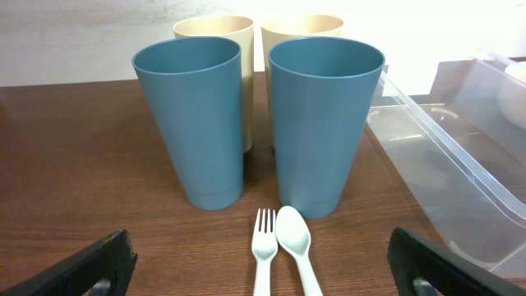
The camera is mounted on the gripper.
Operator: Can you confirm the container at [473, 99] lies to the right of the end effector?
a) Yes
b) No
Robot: a)
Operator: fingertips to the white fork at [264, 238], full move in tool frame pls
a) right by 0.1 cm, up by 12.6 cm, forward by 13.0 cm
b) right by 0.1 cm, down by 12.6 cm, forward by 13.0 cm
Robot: b)
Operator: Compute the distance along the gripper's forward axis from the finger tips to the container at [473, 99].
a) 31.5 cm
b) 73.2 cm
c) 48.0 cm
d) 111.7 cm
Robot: a)
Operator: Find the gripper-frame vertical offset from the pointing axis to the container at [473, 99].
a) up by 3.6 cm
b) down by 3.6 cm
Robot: b)
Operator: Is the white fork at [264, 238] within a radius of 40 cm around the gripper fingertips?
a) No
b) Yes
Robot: b)
